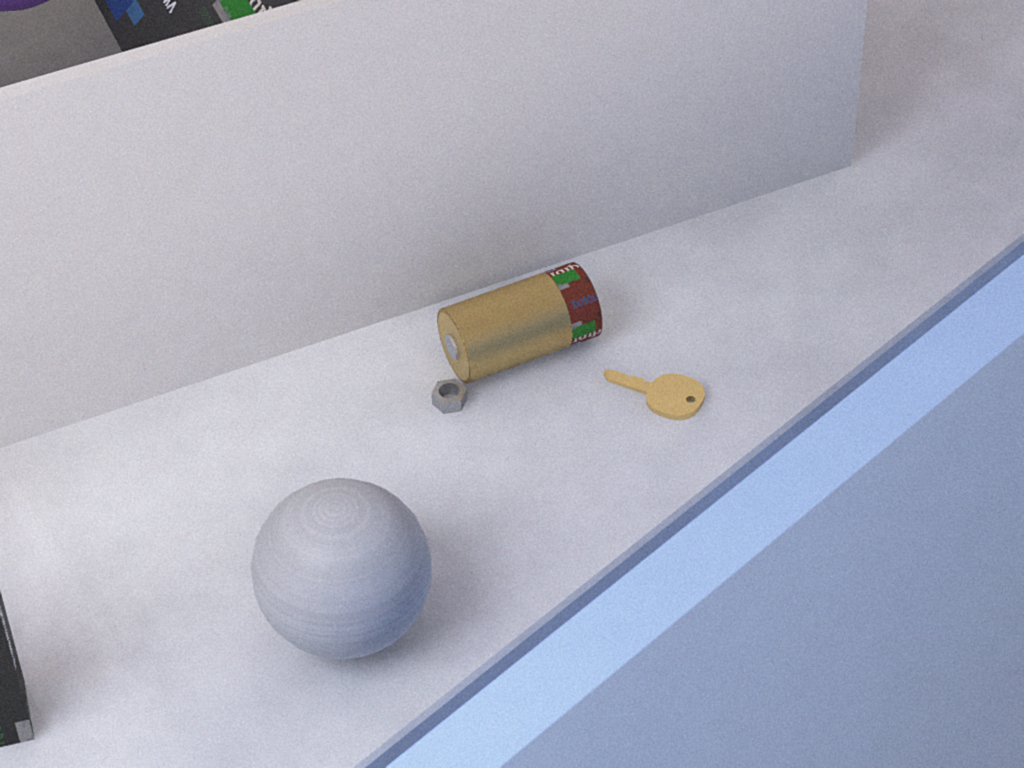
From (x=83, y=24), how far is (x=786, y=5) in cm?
36.3

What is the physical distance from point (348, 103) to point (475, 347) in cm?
11.3

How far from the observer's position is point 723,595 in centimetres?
65.2

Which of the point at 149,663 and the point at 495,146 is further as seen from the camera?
the point at 495,146

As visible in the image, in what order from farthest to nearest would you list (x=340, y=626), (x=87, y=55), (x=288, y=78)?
(x=87, y=55) > (x=288, y=78) > (x=340, y=626)

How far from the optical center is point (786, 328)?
105.0cm

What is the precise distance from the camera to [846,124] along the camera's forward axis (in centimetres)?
110.3

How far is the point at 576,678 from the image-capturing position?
62.6 centimetres

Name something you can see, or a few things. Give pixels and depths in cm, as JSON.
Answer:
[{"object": "ball", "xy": [341, 568], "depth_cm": 88.6}, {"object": "key", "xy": [664, 393], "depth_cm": 102.1}]

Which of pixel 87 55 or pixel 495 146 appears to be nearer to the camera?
pixel 495 146

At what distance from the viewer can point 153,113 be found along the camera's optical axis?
93.3 cm

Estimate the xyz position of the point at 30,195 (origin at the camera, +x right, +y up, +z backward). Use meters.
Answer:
(-0.181, 0.071, -0.934)

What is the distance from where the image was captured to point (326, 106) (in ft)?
3.174

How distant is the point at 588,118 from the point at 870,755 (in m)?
0.340

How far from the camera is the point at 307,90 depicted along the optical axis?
95.8 cm

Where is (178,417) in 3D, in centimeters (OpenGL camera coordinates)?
(-13.7, -1.4, -102.2)

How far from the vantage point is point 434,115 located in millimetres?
995

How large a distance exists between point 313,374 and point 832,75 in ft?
0.853
